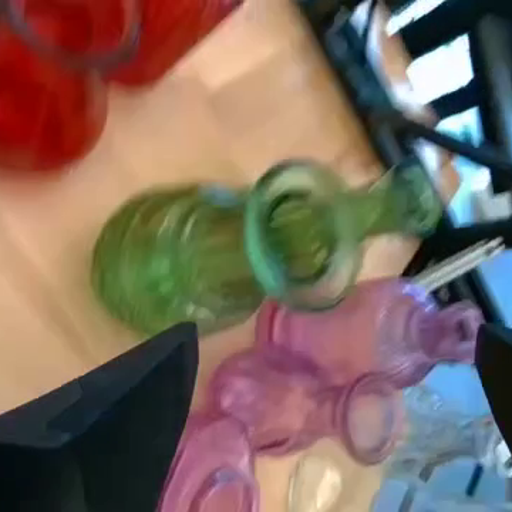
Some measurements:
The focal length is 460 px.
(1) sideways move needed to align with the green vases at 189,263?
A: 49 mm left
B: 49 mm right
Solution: A
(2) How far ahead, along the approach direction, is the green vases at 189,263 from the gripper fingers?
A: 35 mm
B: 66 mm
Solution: B
